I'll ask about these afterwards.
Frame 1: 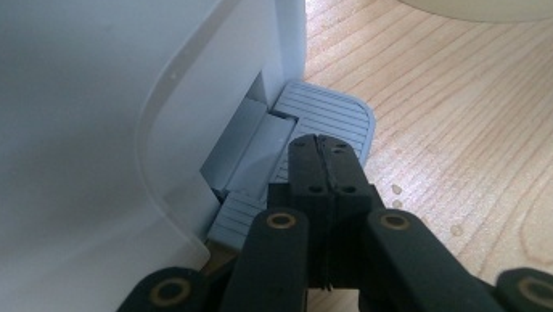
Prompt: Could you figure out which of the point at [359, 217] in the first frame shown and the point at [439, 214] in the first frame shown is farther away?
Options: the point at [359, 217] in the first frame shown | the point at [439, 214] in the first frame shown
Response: the point at [439, 214] in the first frame shown

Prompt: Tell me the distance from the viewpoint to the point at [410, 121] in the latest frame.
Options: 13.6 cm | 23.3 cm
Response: 13.6 cm

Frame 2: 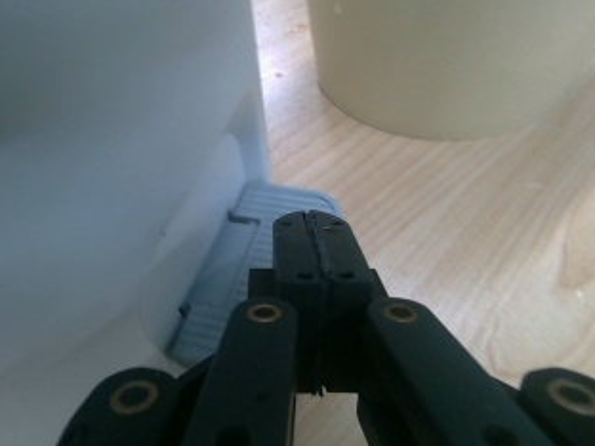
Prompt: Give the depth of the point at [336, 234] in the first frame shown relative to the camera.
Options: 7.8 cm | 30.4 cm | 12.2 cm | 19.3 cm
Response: 7.8 cm

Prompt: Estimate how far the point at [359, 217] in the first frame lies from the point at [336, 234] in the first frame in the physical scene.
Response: 0.6 cm

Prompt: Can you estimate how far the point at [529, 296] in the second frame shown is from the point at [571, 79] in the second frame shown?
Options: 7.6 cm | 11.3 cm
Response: 11.3 cm

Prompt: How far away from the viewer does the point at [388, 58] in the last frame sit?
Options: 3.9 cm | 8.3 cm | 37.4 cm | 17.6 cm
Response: 17.6 cm

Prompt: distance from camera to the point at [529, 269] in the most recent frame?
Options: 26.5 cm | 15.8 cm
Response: 15.8 cm

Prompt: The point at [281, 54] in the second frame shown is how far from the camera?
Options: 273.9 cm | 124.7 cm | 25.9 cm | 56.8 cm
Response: 25.9 cm

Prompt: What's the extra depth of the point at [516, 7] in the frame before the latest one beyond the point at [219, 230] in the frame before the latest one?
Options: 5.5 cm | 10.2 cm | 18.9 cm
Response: 5.5 cm

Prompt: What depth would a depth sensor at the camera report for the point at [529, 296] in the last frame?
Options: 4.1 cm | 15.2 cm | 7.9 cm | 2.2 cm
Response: 15.2 cm

